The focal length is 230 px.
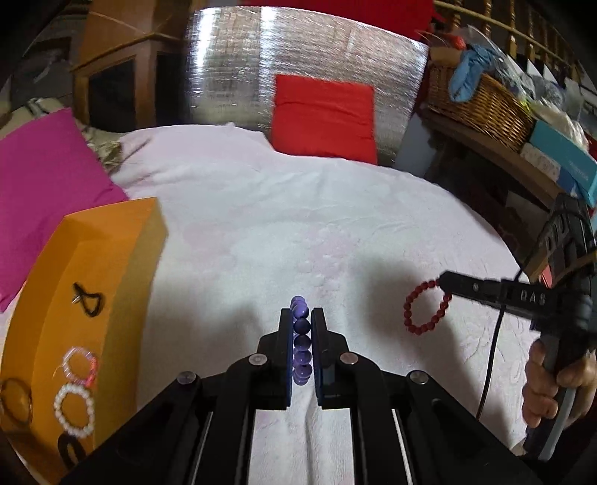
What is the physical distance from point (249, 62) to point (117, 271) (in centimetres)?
90.8

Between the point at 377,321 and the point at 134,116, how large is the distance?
3.269ft

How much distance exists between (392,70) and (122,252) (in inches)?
43.44

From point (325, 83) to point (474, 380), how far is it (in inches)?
39.29

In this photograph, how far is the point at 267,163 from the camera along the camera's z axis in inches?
21.40

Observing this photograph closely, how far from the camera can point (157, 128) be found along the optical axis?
525mm

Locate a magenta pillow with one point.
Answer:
[45,179]

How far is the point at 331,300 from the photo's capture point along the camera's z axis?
0.26 metres

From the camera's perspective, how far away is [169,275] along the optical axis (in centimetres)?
25.5

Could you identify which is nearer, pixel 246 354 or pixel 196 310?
pixel 246 354

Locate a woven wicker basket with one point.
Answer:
(481, 101)

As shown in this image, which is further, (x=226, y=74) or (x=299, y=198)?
(x=226, y=74)

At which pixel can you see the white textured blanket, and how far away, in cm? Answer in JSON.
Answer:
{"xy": [261, 224], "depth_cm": 34.8}

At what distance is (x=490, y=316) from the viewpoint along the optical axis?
0.27 meters

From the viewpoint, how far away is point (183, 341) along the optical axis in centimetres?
20.0

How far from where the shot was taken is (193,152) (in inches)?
19.13

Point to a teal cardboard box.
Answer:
(563, 157)

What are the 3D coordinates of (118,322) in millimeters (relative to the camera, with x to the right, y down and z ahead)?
(-160, 59, 151)

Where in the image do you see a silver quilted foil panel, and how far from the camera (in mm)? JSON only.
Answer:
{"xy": [231, 67], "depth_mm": 671}

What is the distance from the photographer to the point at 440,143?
90.9 centimetres

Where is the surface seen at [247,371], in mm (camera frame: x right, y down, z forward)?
(-18, 40, 71)

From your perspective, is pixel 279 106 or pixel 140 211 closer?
pixel 140 211

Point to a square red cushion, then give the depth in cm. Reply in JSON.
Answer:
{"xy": [324, 118], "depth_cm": 71.8}
